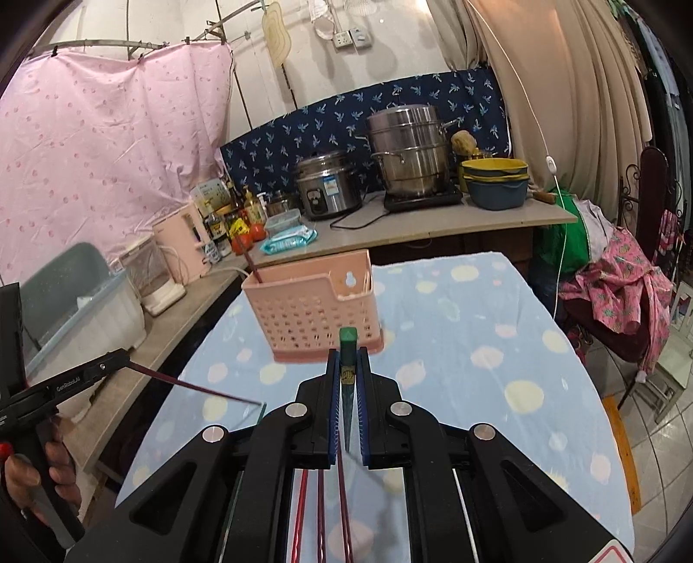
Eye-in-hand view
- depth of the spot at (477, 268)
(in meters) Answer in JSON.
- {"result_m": 0.53}
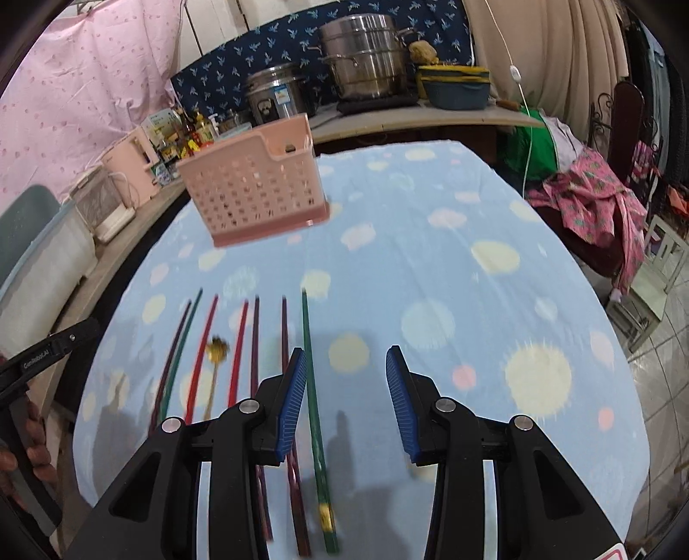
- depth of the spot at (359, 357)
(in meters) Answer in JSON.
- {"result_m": 0.21}
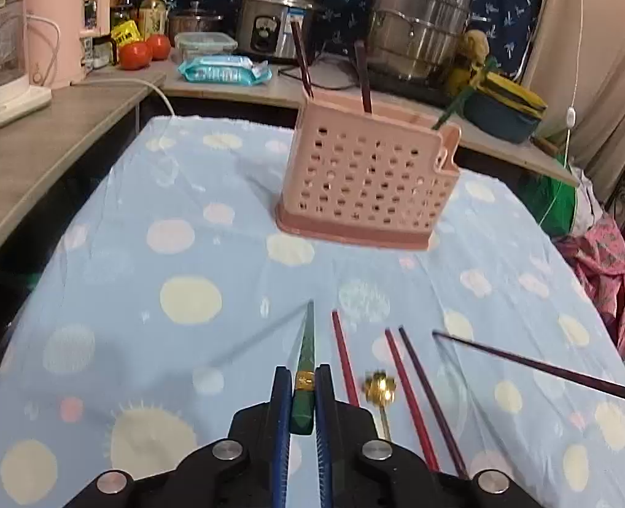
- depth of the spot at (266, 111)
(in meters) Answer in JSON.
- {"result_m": 0.76}
